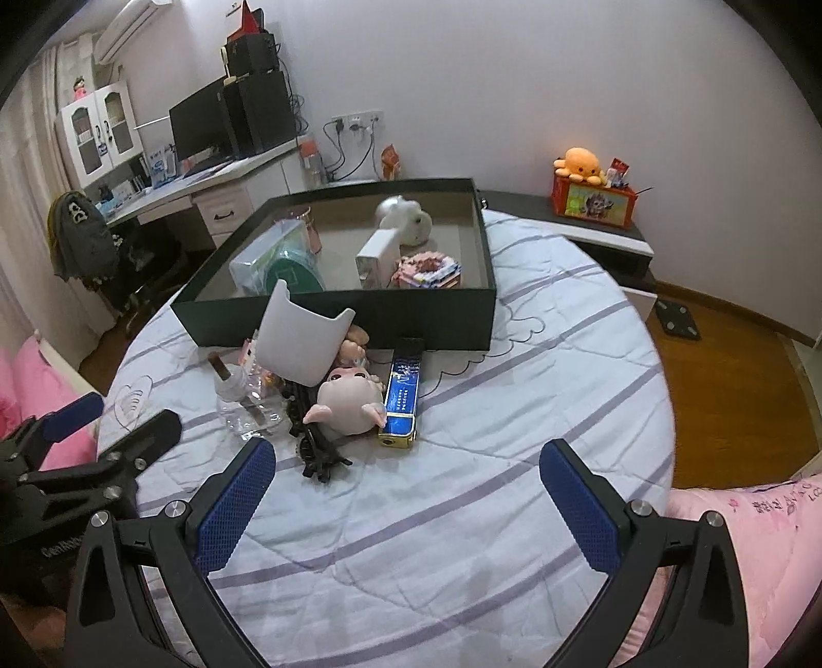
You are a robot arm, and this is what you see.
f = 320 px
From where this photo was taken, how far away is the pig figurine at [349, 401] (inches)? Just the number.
6.8
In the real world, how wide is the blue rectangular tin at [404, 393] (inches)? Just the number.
0.8
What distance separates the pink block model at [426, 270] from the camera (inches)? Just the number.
10.6
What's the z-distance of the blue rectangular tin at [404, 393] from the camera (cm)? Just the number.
19.5
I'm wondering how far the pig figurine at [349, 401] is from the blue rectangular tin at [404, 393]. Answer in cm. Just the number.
3.8
